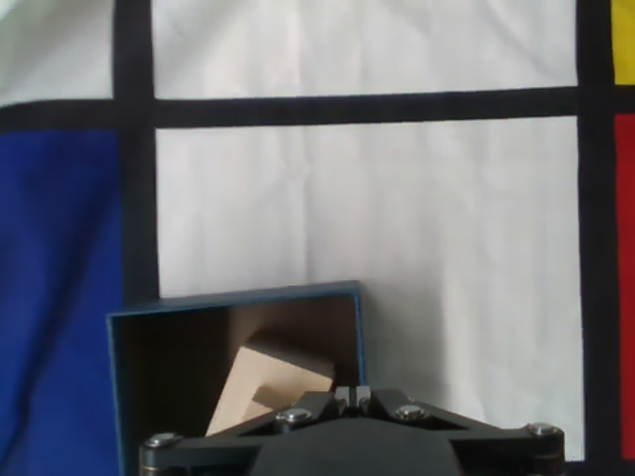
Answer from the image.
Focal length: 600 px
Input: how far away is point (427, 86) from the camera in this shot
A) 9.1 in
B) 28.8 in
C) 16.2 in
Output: C
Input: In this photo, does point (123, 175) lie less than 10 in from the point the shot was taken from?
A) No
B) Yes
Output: A
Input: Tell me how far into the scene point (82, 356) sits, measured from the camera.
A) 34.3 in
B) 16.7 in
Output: B
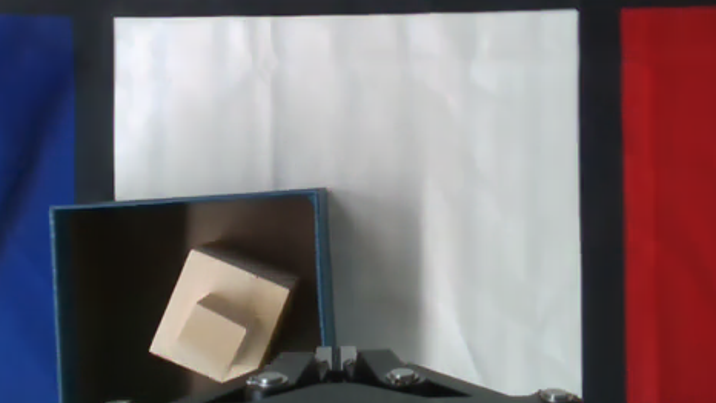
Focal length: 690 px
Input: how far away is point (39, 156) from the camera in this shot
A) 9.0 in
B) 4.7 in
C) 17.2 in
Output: C
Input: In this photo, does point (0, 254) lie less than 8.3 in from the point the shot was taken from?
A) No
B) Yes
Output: A
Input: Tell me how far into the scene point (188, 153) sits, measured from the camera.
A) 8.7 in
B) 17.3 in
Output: B
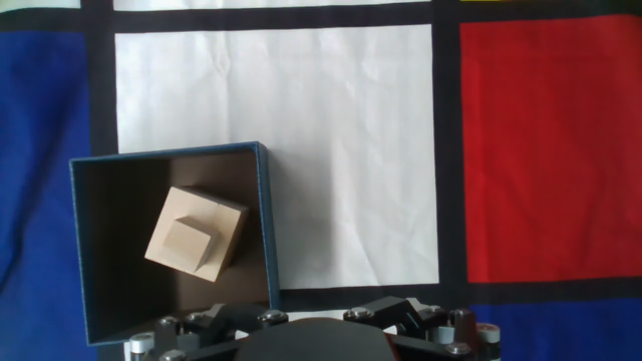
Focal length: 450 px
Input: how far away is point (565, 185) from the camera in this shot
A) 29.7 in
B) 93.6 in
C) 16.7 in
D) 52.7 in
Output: C
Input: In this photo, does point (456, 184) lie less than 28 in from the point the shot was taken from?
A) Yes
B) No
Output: A
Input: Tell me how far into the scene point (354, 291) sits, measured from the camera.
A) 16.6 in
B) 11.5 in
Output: A
